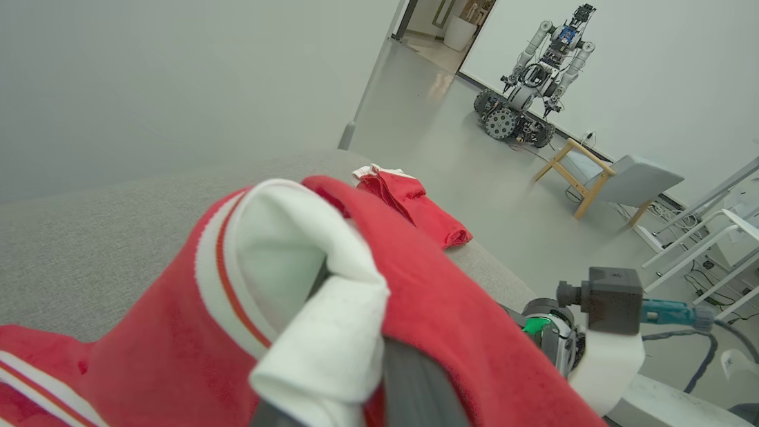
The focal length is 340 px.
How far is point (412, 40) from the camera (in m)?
4.140
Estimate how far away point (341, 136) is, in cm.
111.1
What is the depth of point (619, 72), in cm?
294.3
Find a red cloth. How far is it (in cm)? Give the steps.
Position in the image: (401, 192)
Opposite edges: (375, 174), (467, 241)
Span in pixels = sqrt((467 - 375)^2 + (241 - 174)^2) = 114 px
Real span: about 17.7 cm
Depth = focal length * real span / span in pixels = 340 * 17.7 / 114 = 52.8 cm
